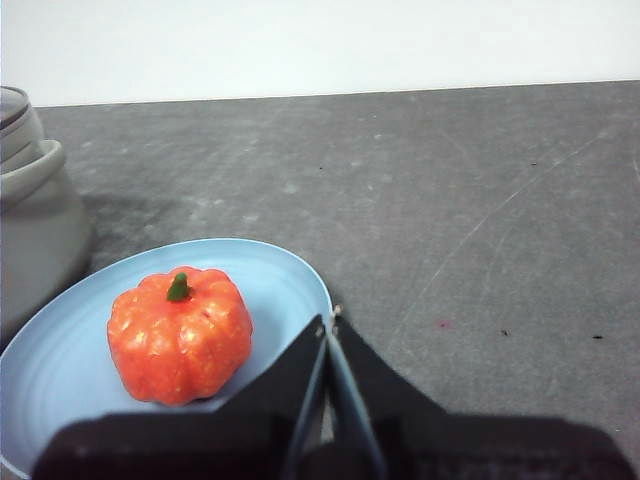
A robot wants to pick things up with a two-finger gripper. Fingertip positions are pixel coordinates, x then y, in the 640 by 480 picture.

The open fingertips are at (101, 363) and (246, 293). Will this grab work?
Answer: Yes

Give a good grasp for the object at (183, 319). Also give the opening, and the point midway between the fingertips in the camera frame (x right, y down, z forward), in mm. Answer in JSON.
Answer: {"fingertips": [[97, 364], [255, 297]], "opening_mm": 90, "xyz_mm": [-83, 51, 256]}

